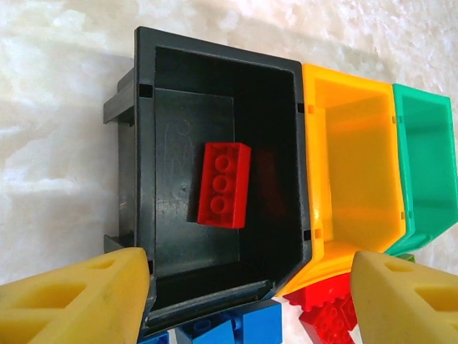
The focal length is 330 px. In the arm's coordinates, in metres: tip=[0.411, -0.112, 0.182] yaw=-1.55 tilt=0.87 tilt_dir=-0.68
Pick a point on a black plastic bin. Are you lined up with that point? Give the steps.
Black plastic bin: pixel (192, 93)
Going straight down, the gripper lands at: (143, 238)
Gap right in the picture ~ 0.059 m
Gap up in the picture ~ 0.106 m
Picture right, in the arm's axes = (cos(yaw), sin(yaw)) = (cos(-1.55), sin(-1.55)) = (0.021, -1.000)
Picture up, in the arm's axes = (-sin(yaw), cos(yaw)) = (1.000, 0.021)
Move = gap right * picture right + gap up * picture up = 0.059 * (0.021, -1.000) + 0.106 * (1.000, 0.021) = (0.107, -0.057) m
New position = tip + move = (0.411, -0.112) + (0.107, -0.057) = (0.518, -0.169) m
Distance to move = sqrt(0.107**2 + (-0.057)**2) = 0.121 m
Lined up (within 0.02 m)? 0.121 >= 0.02, so no
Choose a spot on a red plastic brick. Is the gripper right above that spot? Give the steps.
Red plastic brick: pixel (228, 159)
Going straight down, the gripper lands at: (143, 238)
Gap right in the picture ~ 0.079 m
Gap up in the picture ~ 0.050 m
Picture right, in the arm's axes = (cos(yaw), sin(yaw)) = (cos(-1.55), sin(-1.55)) = (0.021, -1.000)
Picture up, in the arm's axes = (-sin(yaw), cos(yaw)) = (1.000, 0.021)
Move = gap right * picture right + gap up * picture up = 0.079 * (0.021, -1.000) + 0.050 * (1.000, 0.021) = (0.052, -0.078) m
New position = tip + move = (0.411, -0.112) + (0.052, -0.078) = (0.463, -0.190) m
Distance to move = sqrt(0.052**2 + (-0.078)**2) = 0.094 m
Lined up (within 0.02 m)? 0.094 >= 0.02, so no
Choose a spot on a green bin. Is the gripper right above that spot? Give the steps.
Green bin: pixel (425, 137)
Going straight down, the gripper lands at: (143, 238)
Gap right in the picture ~ 0.341 m
Gap up in the picture ~ 0.096 m
Picture right, in the arm's axes = (cos(yaw), sin(yaw)) = (cos(-1.55), sin(-1.55)) = (0.021, -1.000)
Picture up, in the arm's axes = (-sin(yaw), cos(yaw)) = (1.000, 0.021)
Move = gap right * picture right + gap up * picture up = 0.341 * (0.021, -1.000) + 0.096 * (1.000, 0.021) = (0.103, -0.339) m
New position = tip + move = (0.411, -0.112) + (0.103, -0.339) = (0.514, -0.451) m
Distance to move = sqrt(0.103**2 + (-0.339)**2) = 0.354 m
Lined up (within 0.02 m)? 0.354 >= 0.02, so no
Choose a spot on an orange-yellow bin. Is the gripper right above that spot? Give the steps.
Orange-yellow bin: pixel (357, 214)
Going straight down, the gripper lands at: (143, 238)
Gap right in the picture ~ 0.230 m
Gap up in the picture ~ 0.007 m
Picture right, in the arm's axes = (cos(yaw), sin(yaw)) = (cos(-1.55), sin(-1.55)) = (0.021, -1.000)
Picture up, in the arm's axes = (-sin(yaw), cos(yaw)) = (1.000, 0.021)
Move = gap right * picture right + gap up * picture up = 0.230 * (0.021, -1.000) + 0.007 * (1.000, 0.021) = (0.012, -0.230) m
New position = tip + move = (0.411, -0.112) + (0.012, -0.230) = (0.423, -0.342) m
Distance to move = sqrt(0.012**2 + (-0.230)**2) = 0.230 m
Lined up (within 0.02 m)? 0.230 >= 0.02, so no
